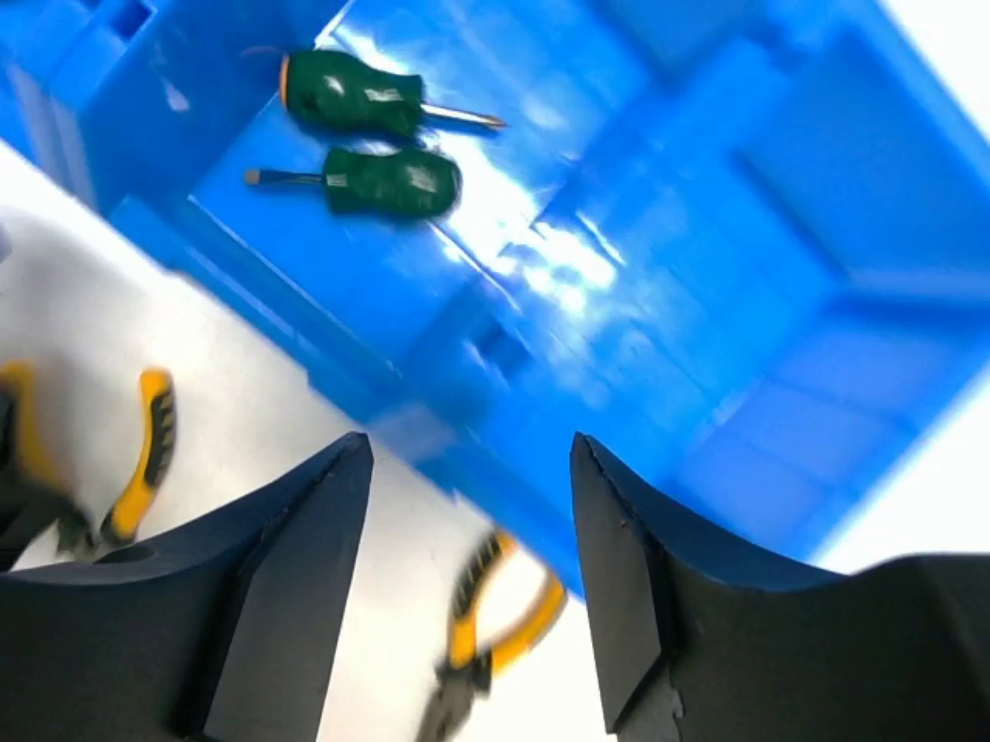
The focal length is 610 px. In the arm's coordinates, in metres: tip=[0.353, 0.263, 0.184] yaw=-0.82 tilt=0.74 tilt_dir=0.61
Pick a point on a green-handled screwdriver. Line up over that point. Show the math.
Green-handled screwdriver: at (328, 88)
Going straight down, the gripper lands at: (455, 403)
Gap right in the image ≈ -0.049 m
Gap up in the image ≈ 0.121 m
Image right, in the arm's axes = (cos(yaw), sin(yaw)) = (cos(-0.82), sin(-0.82)) = (0.682, -0.731)
Image up, in the arm's axes = (-sin(yaw), cos(yaw)) = (0.731, 0.682)
Move = gap right × image right + gap up × image up = -0.049 × (0.682, -0.731) + 0.121 × (0.731, 0.682) = (0.055, 0.118) m
Target = tip + move = (0.353, 0.263) + (0.055, 0.118) = (0.408, 0.381) m
Distance to move = √(0.055² + 0.118²) = 0.130 m
Lined up to begin with (within 0.02 m)? 0.130 ≥ 0.02, so no
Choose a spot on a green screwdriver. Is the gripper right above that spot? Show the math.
Green screwdriver: at (410, 184)
Going straight down, the gripper lands at: (455, 403)
Gap right in the image ≈ -0.016 m
Gap up in the image ≈ 0.083 m
Image right, in the arm's axes = (cos(yaw), sin(yaw)) = (cos(-0.82), sin(-0.82)) = (0.682, -0.731)
Image up, in the arm's axes = (-sin(yaw), cos(yaw)) = (0.731, 0.682)
Move = gap right × image right + gap up × image up = -0.016 × (0.682, -0.731) + 0.083 × (0.731, 0.682) = (0.050, 0.068) m
Target = tip + move = (0.353, 0.263) + (0.050, 0.068) = (0.403, 0.331) m
Distance to move = √(0.050² + 0.068²) = 0.084 m
Lined up (within 0.02 m)? 0.084 ≥ 0.02, so no
